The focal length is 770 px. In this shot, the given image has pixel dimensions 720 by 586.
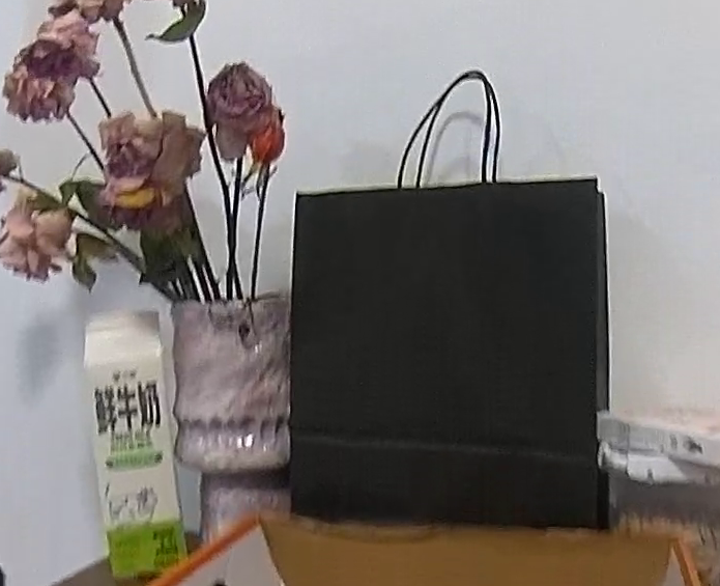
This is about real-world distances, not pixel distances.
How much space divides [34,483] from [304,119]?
0.577 m

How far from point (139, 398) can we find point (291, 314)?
0.512ft

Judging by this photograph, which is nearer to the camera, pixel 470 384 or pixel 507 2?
pixel 470 384

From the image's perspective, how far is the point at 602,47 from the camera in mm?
646

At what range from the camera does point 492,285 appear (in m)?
0.572

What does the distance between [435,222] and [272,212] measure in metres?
0.231

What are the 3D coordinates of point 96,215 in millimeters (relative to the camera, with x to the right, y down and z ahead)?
(-249, -83, 705)

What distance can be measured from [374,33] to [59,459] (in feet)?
2.040

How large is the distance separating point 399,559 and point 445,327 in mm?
181

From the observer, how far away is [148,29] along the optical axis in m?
0.838

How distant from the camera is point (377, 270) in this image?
0.614m

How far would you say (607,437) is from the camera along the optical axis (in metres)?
0.549

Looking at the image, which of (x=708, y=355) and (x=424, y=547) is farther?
(x=708, y=355)

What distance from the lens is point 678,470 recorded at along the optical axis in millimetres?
508

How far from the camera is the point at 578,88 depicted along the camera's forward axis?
2.149 feet

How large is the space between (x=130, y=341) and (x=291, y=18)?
361mm

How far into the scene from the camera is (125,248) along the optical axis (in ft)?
2.269

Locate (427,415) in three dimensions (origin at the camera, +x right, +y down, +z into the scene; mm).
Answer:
(52, 95, 593)

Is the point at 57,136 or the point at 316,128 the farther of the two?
the point at 57,136

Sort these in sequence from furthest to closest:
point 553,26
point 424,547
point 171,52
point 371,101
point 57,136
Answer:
1. point 57,136
2. point 171,52
3. point 371,101
4. point 553,26
5. point 424,547

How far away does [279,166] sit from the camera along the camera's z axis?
0.771 m

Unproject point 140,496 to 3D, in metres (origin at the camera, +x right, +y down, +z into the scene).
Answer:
(-0.201, 0.173, 0.658)

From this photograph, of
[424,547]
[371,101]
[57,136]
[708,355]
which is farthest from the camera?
[57,136]
